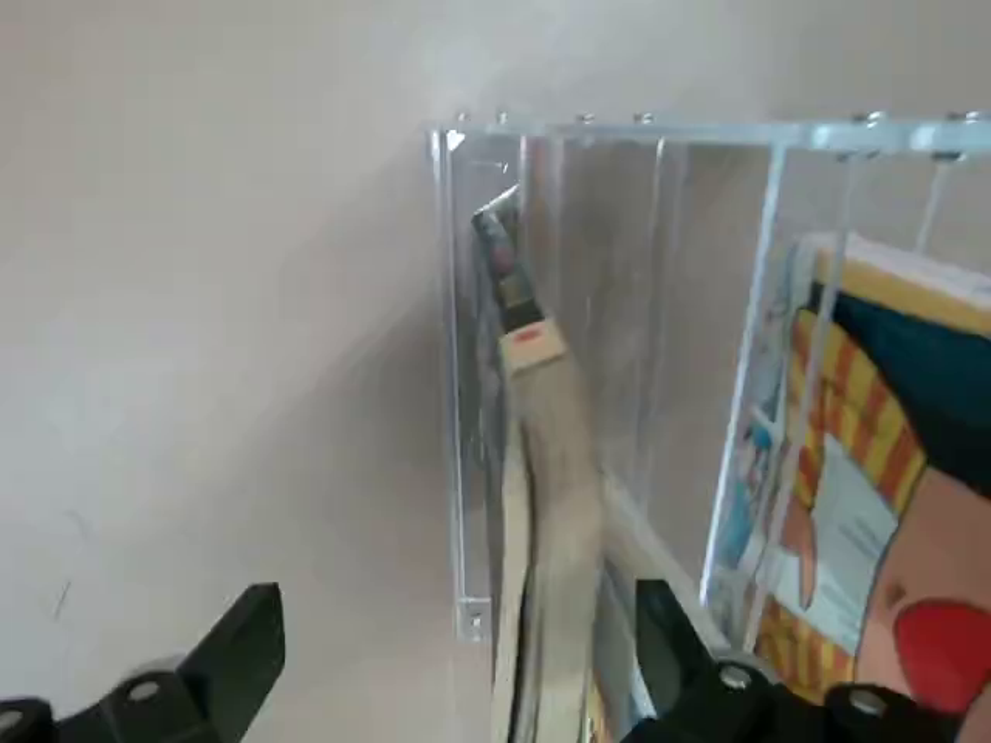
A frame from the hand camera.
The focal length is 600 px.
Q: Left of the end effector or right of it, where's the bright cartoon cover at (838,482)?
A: right
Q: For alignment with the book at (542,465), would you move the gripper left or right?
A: right
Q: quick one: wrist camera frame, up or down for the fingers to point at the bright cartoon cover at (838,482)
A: up
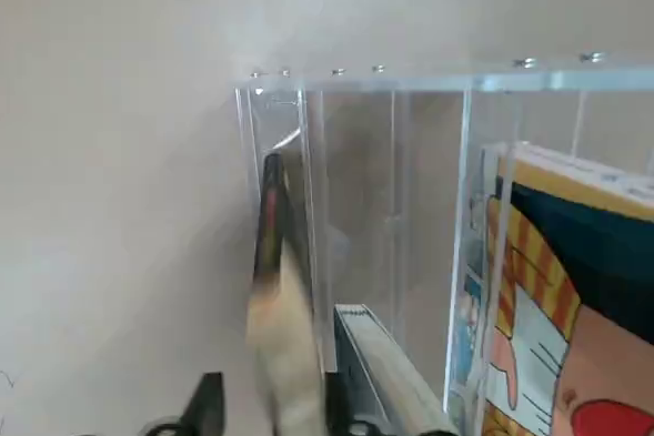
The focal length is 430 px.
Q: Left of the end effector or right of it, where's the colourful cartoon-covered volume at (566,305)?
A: right
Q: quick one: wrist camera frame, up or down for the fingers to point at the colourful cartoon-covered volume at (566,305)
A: up
